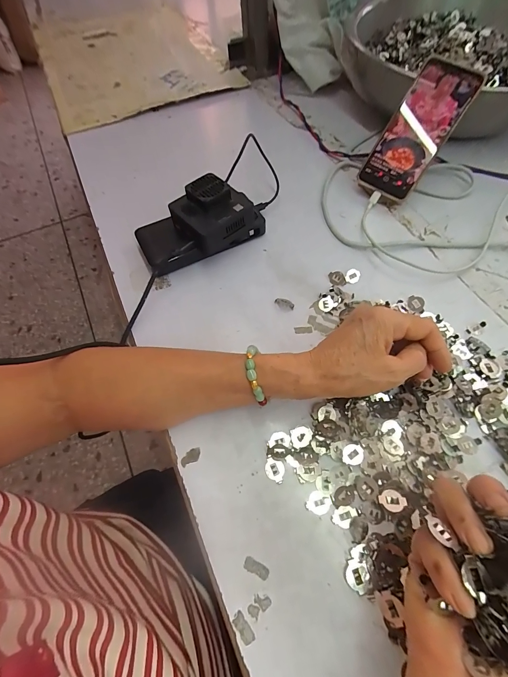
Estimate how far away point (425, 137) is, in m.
0.373
